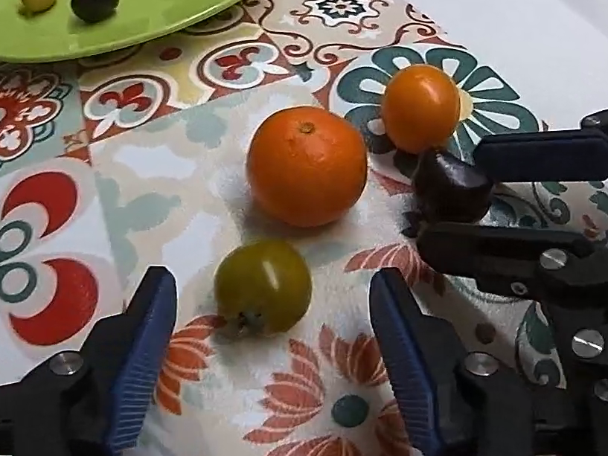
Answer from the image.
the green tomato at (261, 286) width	2.6 cm.
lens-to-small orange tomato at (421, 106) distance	15.5 cm.
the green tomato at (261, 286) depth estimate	11.5 cm.
